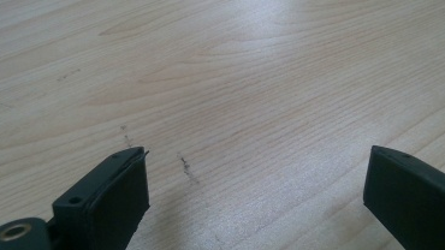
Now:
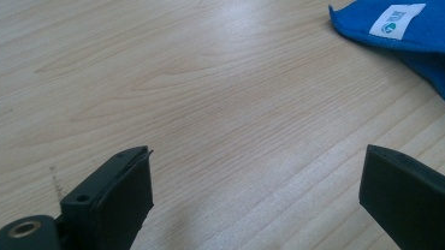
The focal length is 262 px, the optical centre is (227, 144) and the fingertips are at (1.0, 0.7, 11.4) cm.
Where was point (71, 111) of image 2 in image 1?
[138, 73]
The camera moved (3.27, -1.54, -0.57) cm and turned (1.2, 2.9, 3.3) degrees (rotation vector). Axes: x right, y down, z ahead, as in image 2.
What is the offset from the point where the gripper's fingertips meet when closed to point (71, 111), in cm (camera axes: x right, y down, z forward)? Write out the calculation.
In image 1: (138, 73)
Lens distortion: small
With the camera's turn undone = (138, 73) rotated by (-1.2, -2.9, -3.3) degrees = (120, 83)
Shift in x = 120 - 71 = 49 px
Pixels from centre = 120 - 227 = -107 px
Depth = (focal length * move right - pixels from centre * move ahead) / shift = (262 * 3.27 - (-107) * (-0.57)) / 49 = (856.74 - 60.99) / 49 = 795.75 / 49 = 16.2 cm
Right of the camera ≈ -9.8 cm
Down from the camera ≈ -2.1 cm
Offset = (right, down, depth) - fingertips = (-9.8, -2.1, 16.2) - (1.0, 0.7, 11.4) = (-10.8, -2.8, 4.8) cm
Between the fingers? no
